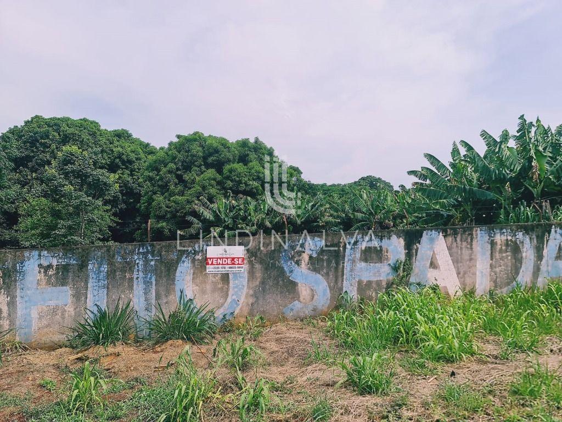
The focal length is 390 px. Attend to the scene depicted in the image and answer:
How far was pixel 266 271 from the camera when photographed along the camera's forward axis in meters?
6.07

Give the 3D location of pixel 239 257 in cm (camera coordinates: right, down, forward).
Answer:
(-65, 72, 605)

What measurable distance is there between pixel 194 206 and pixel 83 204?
156 inches

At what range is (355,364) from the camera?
139 inches

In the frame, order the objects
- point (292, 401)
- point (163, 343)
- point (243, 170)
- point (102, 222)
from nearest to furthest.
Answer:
point (292, 401)
point (163, 343)
point (102, 222)
point (243, 170)

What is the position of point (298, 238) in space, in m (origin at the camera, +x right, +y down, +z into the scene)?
(0.28, 0.43, 6.15)

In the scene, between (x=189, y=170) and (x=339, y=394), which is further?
(x=189, y=170)

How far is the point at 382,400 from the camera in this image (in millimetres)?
3174

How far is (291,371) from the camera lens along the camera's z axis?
13.1ft

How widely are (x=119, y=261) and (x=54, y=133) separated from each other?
17.5 meters

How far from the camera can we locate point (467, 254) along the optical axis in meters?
6.05

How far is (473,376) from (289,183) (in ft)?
52.8

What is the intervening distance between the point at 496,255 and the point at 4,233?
18.5m

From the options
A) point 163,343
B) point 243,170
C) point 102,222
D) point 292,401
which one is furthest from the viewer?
point 243,170

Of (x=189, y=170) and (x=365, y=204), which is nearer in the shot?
(x=365, y=204)

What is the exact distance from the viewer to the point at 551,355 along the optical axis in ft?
12.4

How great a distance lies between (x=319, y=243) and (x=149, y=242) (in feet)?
8.75

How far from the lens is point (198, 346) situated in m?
4.95

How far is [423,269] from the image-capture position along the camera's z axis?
6070 millimetres

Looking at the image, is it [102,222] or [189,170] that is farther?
[189,170]

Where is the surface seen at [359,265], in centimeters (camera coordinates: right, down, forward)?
(123, 86, 613)

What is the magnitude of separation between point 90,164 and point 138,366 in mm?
12983

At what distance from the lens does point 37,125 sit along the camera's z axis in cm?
2047
